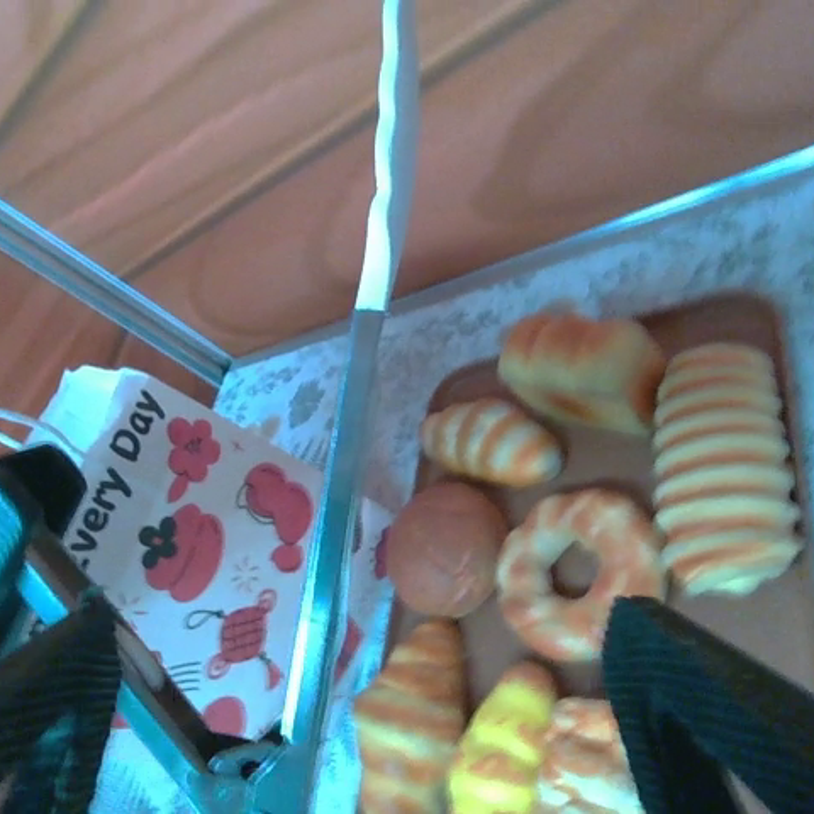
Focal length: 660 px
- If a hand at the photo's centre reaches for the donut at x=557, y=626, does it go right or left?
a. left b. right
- b
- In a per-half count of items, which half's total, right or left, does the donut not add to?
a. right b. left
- b
